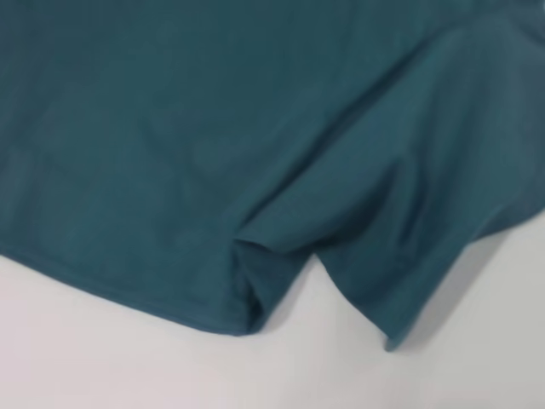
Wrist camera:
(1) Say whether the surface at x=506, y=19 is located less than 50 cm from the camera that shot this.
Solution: Yes.
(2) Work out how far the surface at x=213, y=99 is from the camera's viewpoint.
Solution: ~26.2 cm.
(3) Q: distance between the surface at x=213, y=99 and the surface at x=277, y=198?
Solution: ~6.2 cm.
